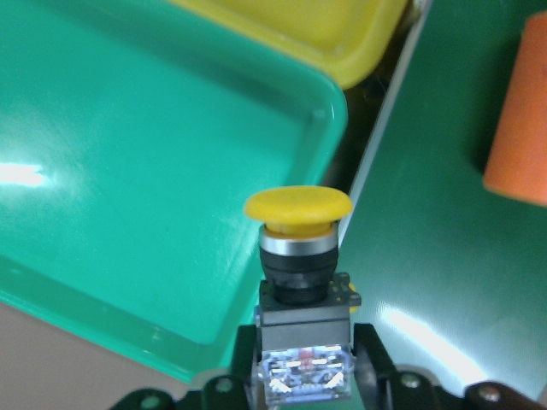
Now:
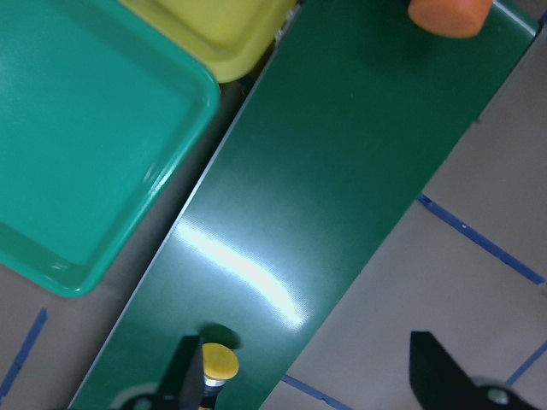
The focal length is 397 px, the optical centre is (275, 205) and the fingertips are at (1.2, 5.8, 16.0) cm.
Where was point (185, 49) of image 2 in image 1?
[295, 56]
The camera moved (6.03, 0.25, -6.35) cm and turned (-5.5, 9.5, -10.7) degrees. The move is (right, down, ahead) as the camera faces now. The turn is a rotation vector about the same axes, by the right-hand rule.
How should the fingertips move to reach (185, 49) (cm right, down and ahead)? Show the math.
Match in image 1: (295, 56)
Lens distortion: small
Corrected for the turn = (295, 56) rotated by (5.5, -9.5, 10.7) degrees = (261, 11)
Shift in x = 261 - 185 = 76 px
Pixels from centre = 261 - 275 = -14 px
Depth = (focal length * move right - pixels from centre * move ahead) / shift = (397 * 6.03 - (-14) * (-6.35)) / 76 = (2393.91 - 88.9) / 76 = 2305.01 / 76 = 30.3 cm
Right of the camera = (x - centre x) * depth / focal length = (185 - 275) * 30.3 / 397 = -6.9 cm
Down from the camera = (y - centre y) * depth / focal length = (49 - 205) * 30.3 / 397 = -11.9 cm
From the fingertips = (right, down, depth) - fingertips = (-6.9, -11.9, 30.3) - (1.2, 5.8, 16.0) = (-8.1, -17.7, 14.3) cm
Between the fingers? no
